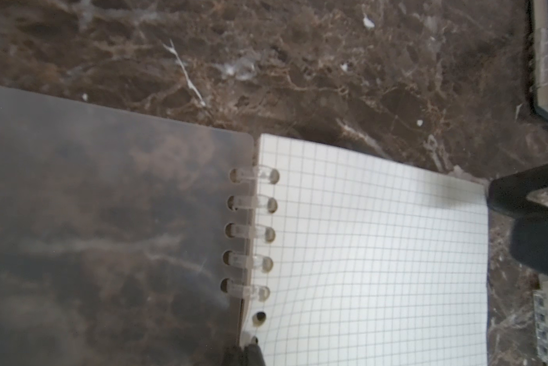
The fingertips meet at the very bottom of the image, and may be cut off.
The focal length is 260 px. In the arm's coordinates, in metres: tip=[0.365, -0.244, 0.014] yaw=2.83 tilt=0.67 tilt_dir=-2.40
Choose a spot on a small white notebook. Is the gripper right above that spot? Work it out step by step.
Small white notebook: pixel (369, 335)
Going straight down, the gripper lands at: (236, 354)
Gap right in the picture ≈ 0.062 m
Gap up in the picture ≈ 0.000 m
Picture right, in the arm's axes = (cos(yaw), sin(yaw)) = (cos(2.83), sin(2.83)) = (-0.952, 0.307)
Picture up, in the arm's axes = (-sin(yaw), cos(yaw)) = (-0.307, -0.952)
Move = gap right * picture right + gap up * picture up = 0.062 * (-0.952, 0.307) + 0.000 * (-0.307, -0.952) = (-0.059, 0.019) m
Target = tip + move = (0.365, -0.244) + (-0.059, 0.019) = (0.306, -0.225) m
Length of the move = sqrt((-0.059)^2 + 0.019^2) = 0.062 m
Lined up (within 0.02 m)? 0.062 >= 0.02, so no
